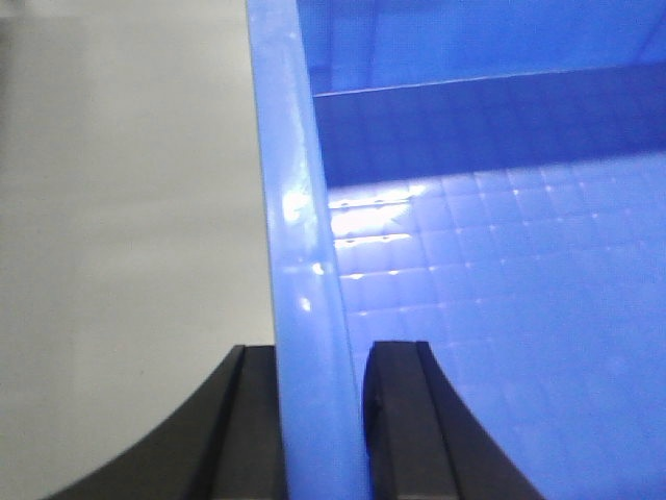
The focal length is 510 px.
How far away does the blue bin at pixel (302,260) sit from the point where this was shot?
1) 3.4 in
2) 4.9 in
2)
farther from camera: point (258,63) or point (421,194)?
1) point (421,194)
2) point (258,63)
1)
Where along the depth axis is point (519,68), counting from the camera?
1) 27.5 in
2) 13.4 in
2)
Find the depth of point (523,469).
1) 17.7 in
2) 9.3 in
2)
